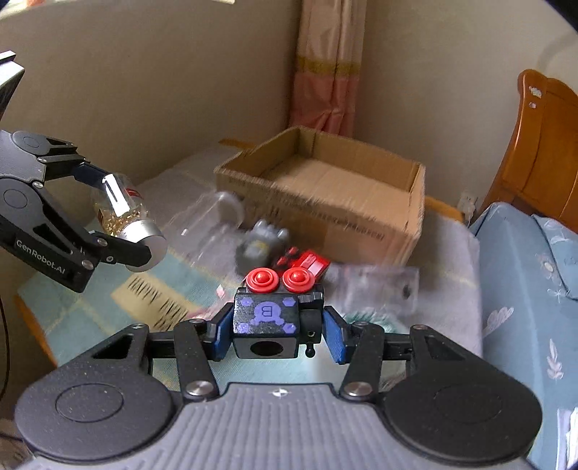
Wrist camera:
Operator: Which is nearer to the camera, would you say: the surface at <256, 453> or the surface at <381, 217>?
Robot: surface at <256, 453>
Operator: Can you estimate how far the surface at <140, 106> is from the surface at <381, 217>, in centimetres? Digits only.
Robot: 47.0
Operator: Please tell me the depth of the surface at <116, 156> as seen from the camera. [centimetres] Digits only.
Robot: 41.1
